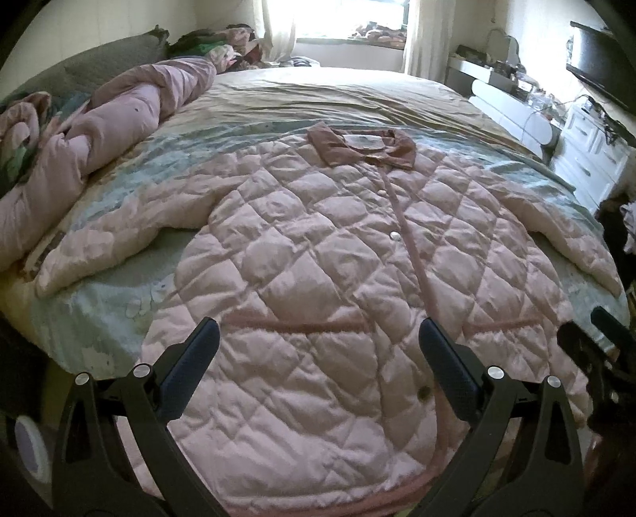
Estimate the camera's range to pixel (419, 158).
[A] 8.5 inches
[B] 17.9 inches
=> B
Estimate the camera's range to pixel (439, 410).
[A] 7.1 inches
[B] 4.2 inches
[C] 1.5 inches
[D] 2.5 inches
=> A
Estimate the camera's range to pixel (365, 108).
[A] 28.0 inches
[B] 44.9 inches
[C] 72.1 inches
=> A
